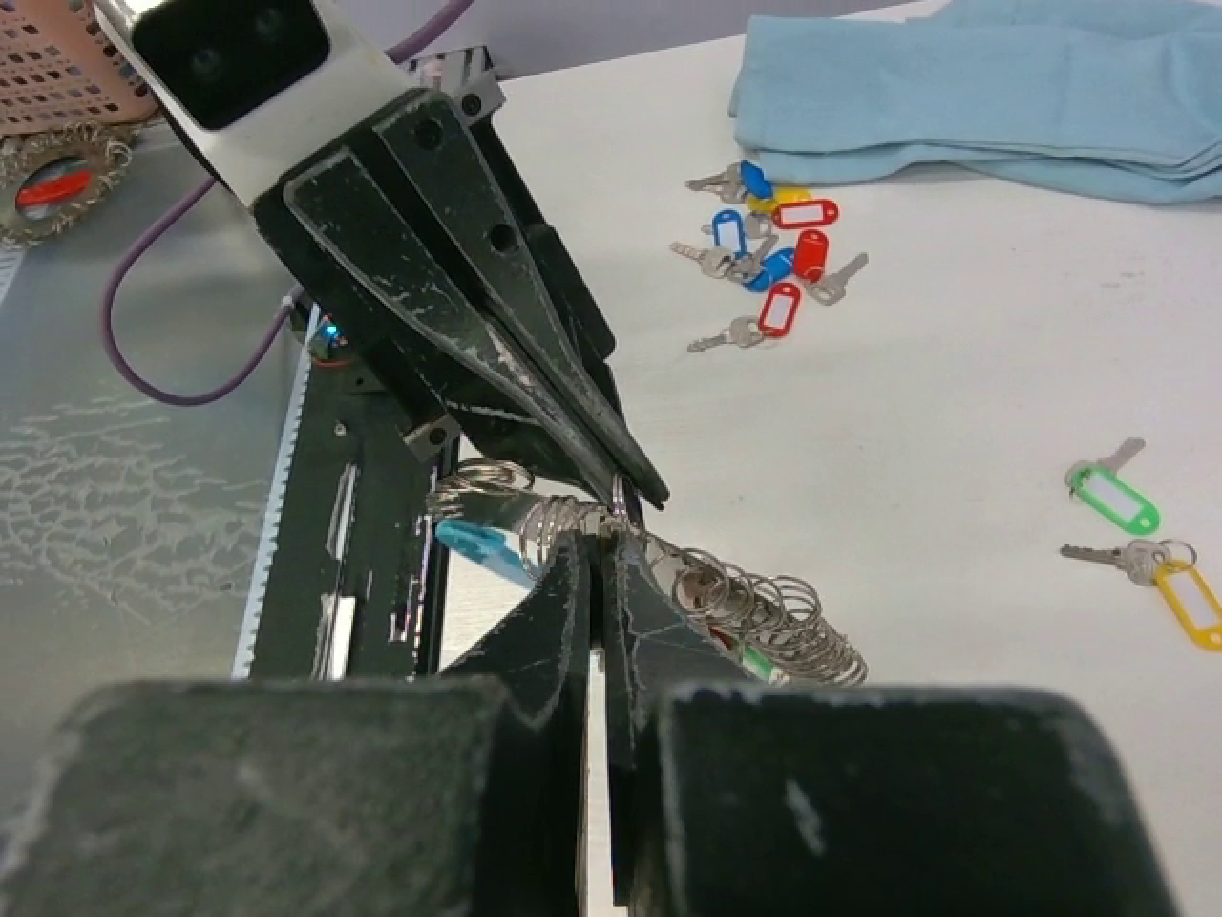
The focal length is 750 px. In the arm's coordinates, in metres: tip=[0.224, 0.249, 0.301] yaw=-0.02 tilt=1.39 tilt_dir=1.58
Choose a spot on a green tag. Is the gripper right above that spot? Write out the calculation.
Green tag: at (1096, 486)
Going straight down, the gripper lands at: (701, 745)
Error right in the image: about 0.235 m
Error up in the image: about 0.133 m
Image right, in the arm's axes = (cos(yaw), sin(yaw)) = (cos(-0.02), sin(-0.02)) = (1.000, -0.020)
Image up, in the arm's axes = (-sin(yaw), cos(yaw)) = (0.020, 1.000)
Move = error right * image right + error up * image up = 0.235 * (1.000, -0.020) + 0.133 * (0.020, 1.000) = (0.238, 0.128) m
Target = tip + move = (0.224, 0.249) + (0.238, 0.128) = (0.462, 0.377) m
Distance to move = sqrt(0.238^2 + 0.128^2) = 0.270 m
Lined up (within 0.02 m)? 0.270 >= 0.02, so no
